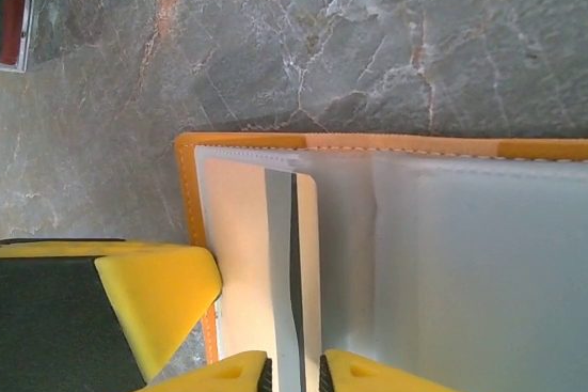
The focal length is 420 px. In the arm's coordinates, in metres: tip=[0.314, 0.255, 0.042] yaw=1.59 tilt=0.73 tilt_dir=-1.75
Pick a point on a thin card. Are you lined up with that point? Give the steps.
Thin card: at (292, 268)
Where the gripper would land, going straight down: (320, 350)
Error right in the image ≈ -0.010 m
Error up in the image ≈ 0.017 m
Image right, in the arm's axes = (cos(yaw), sin(yaw)) = (cos(1.59), sin(1.59)) = (-0.019, 1.000)
Image up, in the arm's axes = (-sin(yaw), cos(yaw)) = (-1.000, -0.019)
Move = error right × image right + error up × image up = -0.010 × (-0.019, 1.000) + 0.017 × (-1.000, -0.019) = (-0.017, -0.010) m
New position = tip + move = (0.314, 0.255) + (-0.017, -0.010) = (0.297, 0.245) m
Distance to move = √((-0.017)² + (-0.010)²) = 0.01972 m
Lined up (within 0.02 m)? 0.01972 < 0.02, so yes
